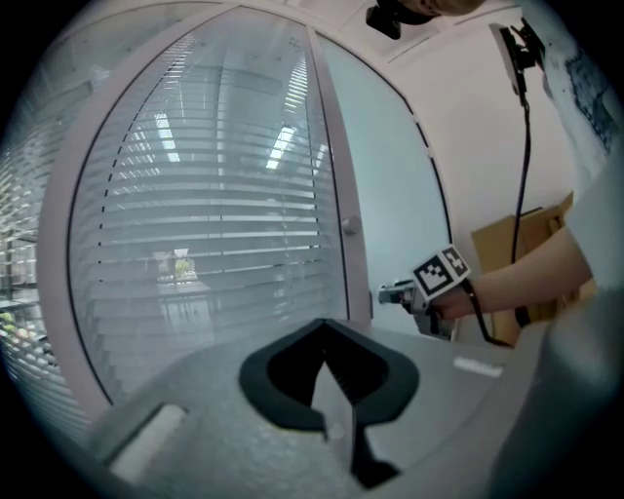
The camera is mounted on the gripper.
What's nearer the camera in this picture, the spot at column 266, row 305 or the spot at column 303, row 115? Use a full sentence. Looking at the spot at column 266, row 305 and the spot at column 303, row 115, the camera sits closer to the spot at column 266, row 305.
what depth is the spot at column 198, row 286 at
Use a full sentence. The spot at column 198, row 286 lies at roughly 12.5cm from the camera.
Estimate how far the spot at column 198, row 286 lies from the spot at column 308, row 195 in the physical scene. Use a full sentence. The real-world distance between the spot at column 308, row 195 and the spot at column 198, row 286 is approximately 17.7cm.
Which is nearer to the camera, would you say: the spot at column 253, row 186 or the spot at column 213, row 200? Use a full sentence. Of the spot at column 253, row 186 and the spot at column 213, row 200, the shallower in depth is the spot at column 213, row 200.
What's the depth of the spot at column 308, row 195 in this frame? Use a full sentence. In camera coordinates, the spot at column 308, row 195 has a depth of 20.2cm.
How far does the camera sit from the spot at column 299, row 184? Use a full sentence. The spot at column 299, row 184 lies at roughly 19.7cm from the camera.
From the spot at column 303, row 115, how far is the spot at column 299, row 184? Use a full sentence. The distance separating the spot at column 303, row 115 and the spot at column 299, row 184 is roughly 15.1cm.
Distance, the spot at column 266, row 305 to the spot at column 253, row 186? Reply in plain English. Straight-line distance, the spot at column 266, row 305 to the spot at column 253, row 186: 14.3cm.
